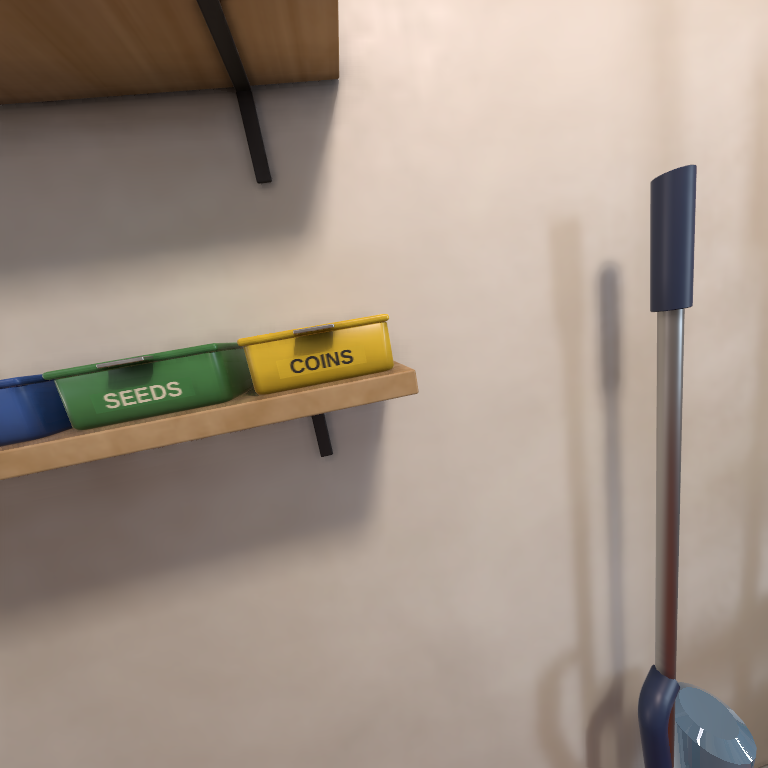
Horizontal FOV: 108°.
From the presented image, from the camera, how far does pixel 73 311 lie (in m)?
0.30

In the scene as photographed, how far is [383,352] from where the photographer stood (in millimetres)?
227

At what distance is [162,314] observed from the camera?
0.31 metres

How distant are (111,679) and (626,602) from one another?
786mm

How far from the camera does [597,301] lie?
0.38 metres

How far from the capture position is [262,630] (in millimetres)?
390

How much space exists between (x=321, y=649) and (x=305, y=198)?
604 millimetres

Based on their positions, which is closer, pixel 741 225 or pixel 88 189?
pixel 88 189

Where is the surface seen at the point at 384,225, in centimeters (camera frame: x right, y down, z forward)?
(0.1, -18.6, 32.9)

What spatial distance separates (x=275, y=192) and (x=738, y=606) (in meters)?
1.03

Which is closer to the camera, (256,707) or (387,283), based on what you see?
(387,283)

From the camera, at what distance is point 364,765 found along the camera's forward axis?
45.6 cm

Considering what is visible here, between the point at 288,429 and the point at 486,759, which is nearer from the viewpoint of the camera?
the point at 288,429

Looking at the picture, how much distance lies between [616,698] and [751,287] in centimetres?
74.1

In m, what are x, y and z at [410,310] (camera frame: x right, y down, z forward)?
(0.033, -0.092, 0.349)

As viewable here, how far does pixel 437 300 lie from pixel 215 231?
10.34 inches

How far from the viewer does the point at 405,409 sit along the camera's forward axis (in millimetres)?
369

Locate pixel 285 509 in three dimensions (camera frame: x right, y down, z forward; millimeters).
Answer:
(-129, 165, 367)

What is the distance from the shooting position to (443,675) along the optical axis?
1.475ft

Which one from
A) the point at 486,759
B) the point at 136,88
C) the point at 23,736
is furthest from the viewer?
the point at 486,759

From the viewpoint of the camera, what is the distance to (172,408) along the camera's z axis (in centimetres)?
21.1

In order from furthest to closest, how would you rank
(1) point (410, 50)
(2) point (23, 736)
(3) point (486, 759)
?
(3) point (486, 759)
(2) point (23, 736)
(1) point (410, 50)

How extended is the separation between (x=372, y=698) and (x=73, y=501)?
0.51m
